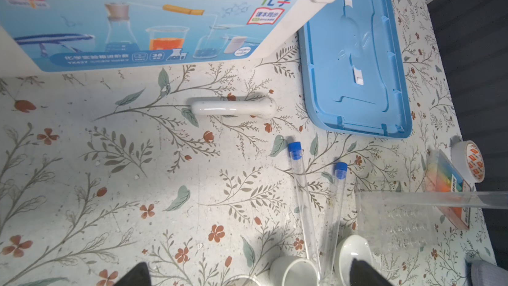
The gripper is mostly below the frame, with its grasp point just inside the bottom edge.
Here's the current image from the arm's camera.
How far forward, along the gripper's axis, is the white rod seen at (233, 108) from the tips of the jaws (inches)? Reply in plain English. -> Moving straight along its axis, the tool tip reaches the level of the white rod seen at (233, 108) after 6.4 inches.
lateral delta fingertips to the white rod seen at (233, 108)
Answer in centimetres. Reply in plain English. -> The left/right gap between the gripper fingers and the white rod seen at (233, 108) measures 1.6 centimetres left.
